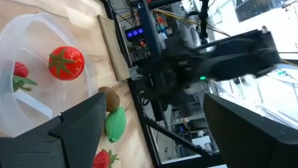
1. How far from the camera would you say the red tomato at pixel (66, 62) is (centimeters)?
around 25.7 centimeters
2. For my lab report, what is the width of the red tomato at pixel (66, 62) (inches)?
around 1.9 inches
